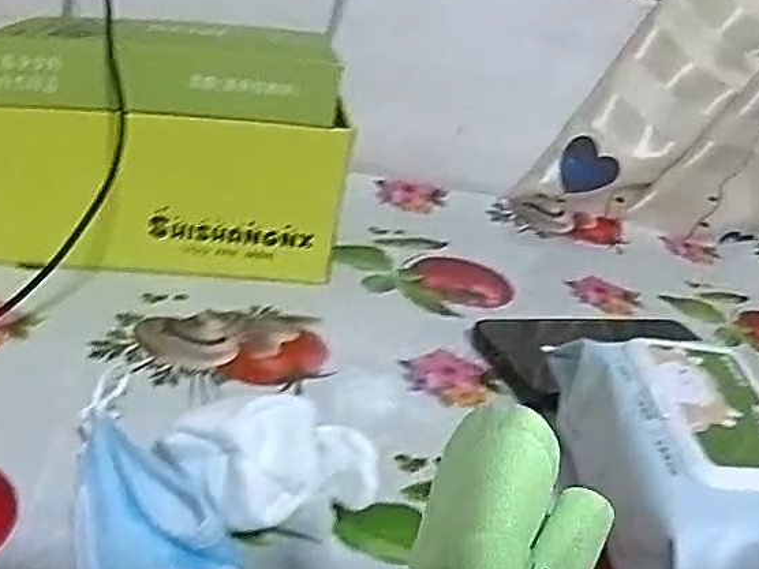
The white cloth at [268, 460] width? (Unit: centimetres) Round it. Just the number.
6
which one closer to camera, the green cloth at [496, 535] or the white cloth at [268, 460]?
green cloth
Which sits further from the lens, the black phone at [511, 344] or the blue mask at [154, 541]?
black phone
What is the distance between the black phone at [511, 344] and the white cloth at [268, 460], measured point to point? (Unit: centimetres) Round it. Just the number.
21
